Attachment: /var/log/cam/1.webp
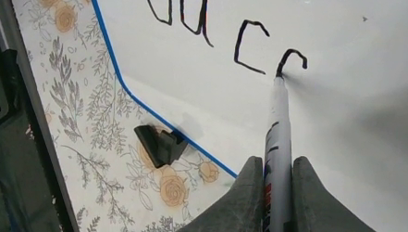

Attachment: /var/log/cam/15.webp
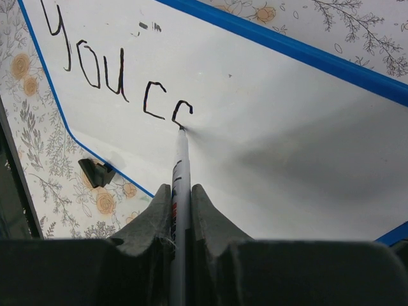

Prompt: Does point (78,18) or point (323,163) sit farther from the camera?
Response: Point (78,18)

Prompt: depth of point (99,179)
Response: 34.0 cm

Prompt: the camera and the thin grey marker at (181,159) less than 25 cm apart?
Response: Yes

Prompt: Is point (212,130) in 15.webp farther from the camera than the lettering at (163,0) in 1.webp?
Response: No

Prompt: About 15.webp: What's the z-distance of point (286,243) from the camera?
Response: 3.4 cm

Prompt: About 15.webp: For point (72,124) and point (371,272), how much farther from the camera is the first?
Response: 26.6 cm

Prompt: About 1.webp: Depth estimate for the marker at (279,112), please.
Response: 16.2 cm

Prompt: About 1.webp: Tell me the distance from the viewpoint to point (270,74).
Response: 19.5 cm

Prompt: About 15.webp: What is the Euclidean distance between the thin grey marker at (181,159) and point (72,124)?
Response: 19.9 cm

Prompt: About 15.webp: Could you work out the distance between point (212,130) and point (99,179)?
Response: 22.0 cm

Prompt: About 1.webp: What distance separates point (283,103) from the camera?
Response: 16.8 cm

